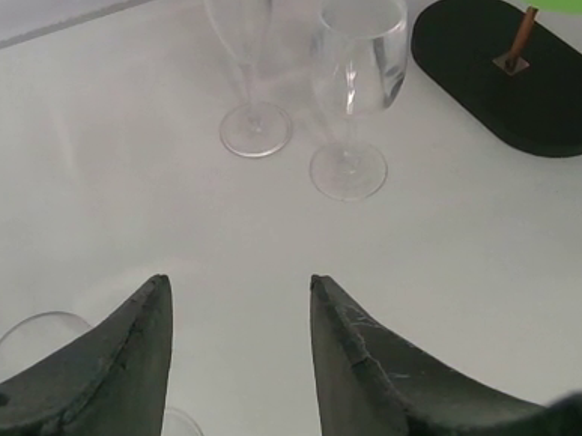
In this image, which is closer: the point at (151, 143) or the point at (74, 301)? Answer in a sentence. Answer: The nearer one is the point at (74, 301).
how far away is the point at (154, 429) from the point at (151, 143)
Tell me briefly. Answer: Close to 477 millimetres.
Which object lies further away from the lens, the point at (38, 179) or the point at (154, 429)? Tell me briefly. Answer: The point at (38, 179), by depth.
